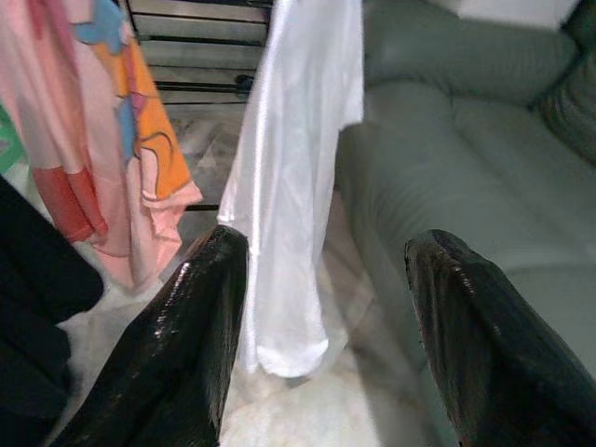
> What is the depth value of the point at (477, 125)?
839 mm
> Estimate, in the real 3D scene, the distance from the point at (579, 72) to the point at (96, 188).
1053 mm
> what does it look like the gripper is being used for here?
it seems to be handling laundry on a drying rack next to a sofa.
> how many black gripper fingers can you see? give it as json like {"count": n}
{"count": 2}
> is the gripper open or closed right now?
open
> Which lies at a shorter distance from the camera: the white garment @ (298, 168) or the point at (482, 29)?
The white garment @ (298, 168)
> What's the 3D distance the point at (477, 125) to the white garment @ (298, 168)?
561 mm
